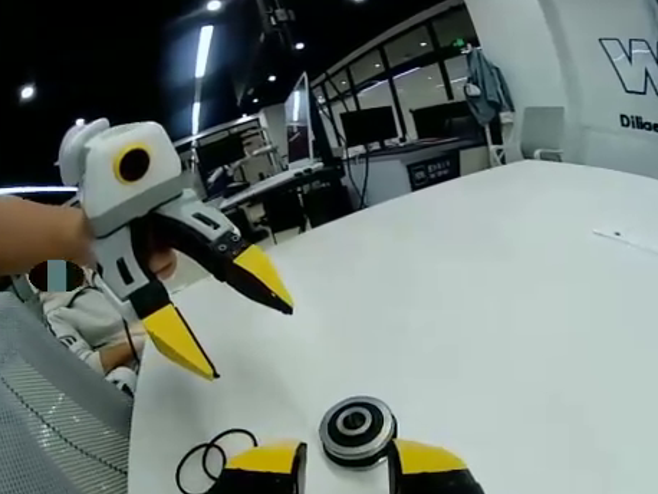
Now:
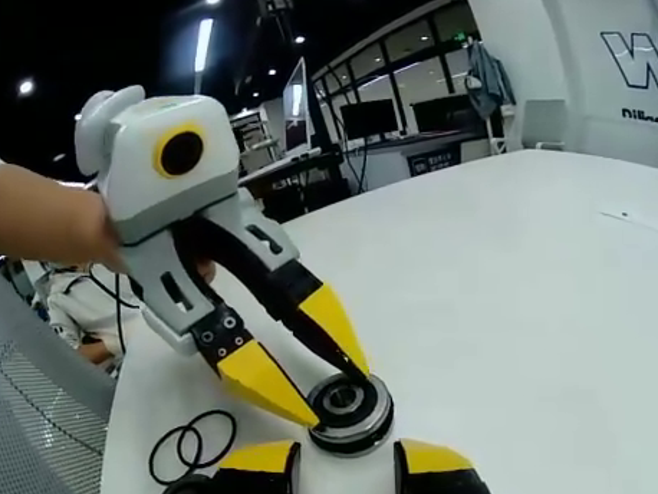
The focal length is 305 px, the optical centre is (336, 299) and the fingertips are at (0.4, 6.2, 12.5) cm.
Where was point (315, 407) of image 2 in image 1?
[329, 428]
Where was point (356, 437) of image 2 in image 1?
[365, 454]
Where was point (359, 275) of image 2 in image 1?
[360, 288]
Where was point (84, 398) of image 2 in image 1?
[103, 415]
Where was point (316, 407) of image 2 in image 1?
[331, 428]
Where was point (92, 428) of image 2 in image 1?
[114, 447]
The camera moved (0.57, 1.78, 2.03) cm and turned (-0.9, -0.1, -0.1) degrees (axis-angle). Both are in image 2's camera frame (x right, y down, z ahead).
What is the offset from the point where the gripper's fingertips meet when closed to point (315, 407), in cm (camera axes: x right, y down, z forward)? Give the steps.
Match in image 1: (329, 428)
Lens distortion: too large to triangulate
Estimated depth ≈ 13.6 cm
Right of the camera ≈ -1.0 cm
Down from the camera ≈ 5.0 cm
From the fingertips = (right, down, depth) - fingertips = (-1.0, 5.0, 13.6) - (0.4, 6.2, 12.5) = (-1.4, -1.2, 1.1) cm
Between the fingers? maybe
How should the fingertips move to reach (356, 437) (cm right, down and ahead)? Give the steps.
Match in image 1: (365, 454)
Lens distortion: too large to triangulate
Estimated depth ≈ 12.0 cm
Right of the camera ≈ 0.8 cm
Down from the camera ≈ 5.9 cm
From the fingertips = (right, down, depth) - fingertips = (0.8, 5.9, 12.0) - (0.4, 6.2, 12.5) = (0.4, -0.3, -0.5) cm
Between the fingers? yes
